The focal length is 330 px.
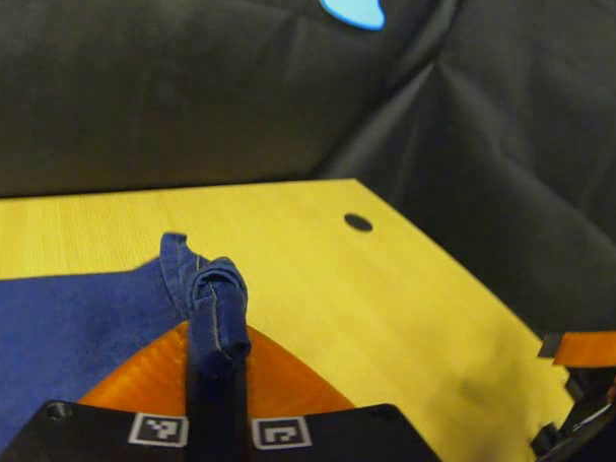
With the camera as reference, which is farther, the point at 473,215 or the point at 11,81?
the point at 473,215

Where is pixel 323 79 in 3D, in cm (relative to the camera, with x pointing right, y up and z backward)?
(3.9, 28.5, -49.6)

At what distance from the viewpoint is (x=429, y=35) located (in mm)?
635

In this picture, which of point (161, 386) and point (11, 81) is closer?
point (161, 386)

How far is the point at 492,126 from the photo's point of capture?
0.713 metres

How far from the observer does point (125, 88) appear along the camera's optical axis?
0.979 feet

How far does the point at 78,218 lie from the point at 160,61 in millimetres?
260

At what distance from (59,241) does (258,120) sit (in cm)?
35.2

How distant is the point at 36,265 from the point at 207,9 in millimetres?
403

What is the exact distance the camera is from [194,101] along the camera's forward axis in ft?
1.228

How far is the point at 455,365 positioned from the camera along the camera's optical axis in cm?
36.8

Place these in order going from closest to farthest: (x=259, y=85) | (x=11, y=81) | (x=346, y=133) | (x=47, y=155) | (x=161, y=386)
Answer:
(x=161, y=386) < (x=11, y=81) < (x=47, y=155) < (x=259, y=85) < (x=346, y=133)

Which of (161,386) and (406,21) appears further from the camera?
(406,21)

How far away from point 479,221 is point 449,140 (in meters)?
0.262

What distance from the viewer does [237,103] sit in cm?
42.2

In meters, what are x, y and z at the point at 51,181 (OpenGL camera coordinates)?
(-0.332, 0.069, -0.323)

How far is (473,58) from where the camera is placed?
0.677 metres

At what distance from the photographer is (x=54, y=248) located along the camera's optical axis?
300 millimetres

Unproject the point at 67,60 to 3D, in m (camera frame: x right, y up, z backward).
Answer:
(-0.242, 0.204, -0.225)

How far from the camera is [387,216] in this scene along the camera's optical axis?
68.0 centimetres

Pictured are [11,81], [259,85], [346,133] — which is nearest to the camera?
[11,81]

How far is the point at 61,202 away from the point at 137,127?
6.77 inches

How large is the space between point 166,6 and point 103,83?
0.421 ft
